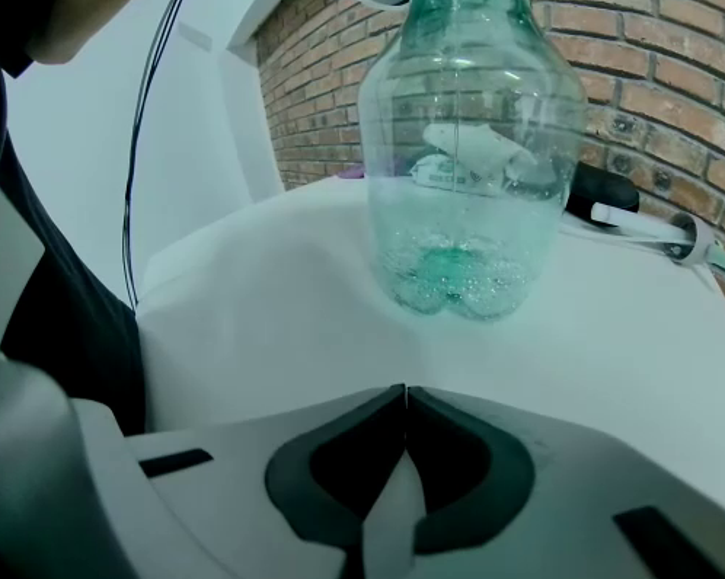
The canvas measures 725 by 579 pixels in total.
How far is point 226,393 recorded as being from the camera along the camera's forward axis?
0.430 ft

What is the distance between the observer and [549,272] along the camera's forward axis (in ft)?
0.478

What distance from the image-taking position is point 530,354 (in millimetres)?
104

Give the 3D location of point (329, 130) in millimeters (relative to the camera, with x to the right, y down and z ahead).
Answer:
(-132, -544, 661)

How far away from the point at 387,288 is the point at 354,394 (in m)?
0.084

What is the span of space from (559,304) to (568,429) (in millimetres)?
88

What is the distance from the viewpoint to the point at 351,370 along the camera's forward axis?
12.7 cm

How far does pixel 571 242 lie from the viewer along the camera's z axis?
0.169 m

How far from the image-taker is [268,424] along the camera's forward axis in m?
0.110

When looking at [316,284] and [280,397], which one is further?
[316,284]

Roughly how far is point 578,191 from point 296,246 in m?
0.372

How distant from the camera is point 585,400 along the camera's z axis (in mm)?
74

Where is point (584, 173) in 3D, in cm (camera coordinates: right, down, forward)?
(28.4, -15.5, 17.4)

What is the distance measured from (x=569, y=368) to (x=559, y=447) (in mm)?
47

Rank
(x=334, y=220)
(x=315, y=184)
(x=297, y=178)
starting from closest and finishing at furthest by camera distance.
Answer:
(x=334, y=220)
(x=315, y=184)
(x=297, y=178)

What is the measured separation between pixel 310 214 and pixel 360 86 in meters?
0.462

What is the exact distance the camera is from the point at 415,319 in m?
0.143

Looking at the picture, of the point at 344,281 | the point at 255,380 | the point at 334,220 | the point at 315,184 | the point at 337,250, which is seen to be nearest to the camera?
the point at 255,380

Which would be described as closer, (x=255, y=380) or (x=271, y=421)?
(x=271, y=421)

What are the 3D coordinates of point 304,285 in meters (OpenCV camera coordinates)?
(-0.051, -0.003, 0.196)

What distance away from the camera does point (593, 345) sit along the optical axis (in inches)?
3.63

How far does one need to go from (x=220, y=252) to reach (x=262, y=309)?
0.615 feet

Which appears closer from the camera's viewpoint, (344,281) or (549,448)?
(549,448)
